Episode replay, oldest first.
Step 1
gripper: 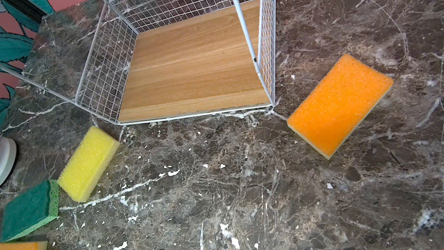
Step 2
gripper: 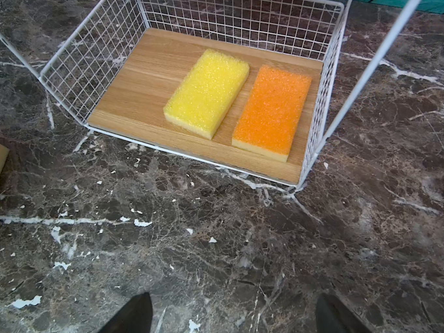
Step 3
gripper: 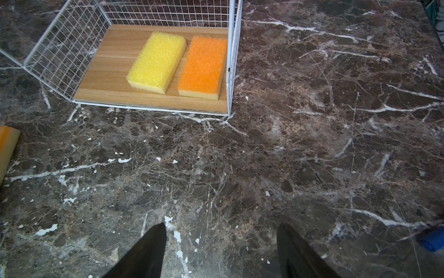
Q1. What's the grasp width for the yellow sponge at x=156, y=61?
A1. 7.4 cm

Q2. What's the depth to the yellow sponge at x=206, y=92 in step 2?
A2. 28.4 cm

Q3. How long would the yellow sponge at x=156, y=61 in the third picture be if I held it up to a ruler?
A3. 11.9 cm

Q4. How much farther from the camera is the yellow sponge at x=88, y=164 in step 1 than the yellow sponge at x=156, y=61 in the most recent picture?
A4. 8.5 cm

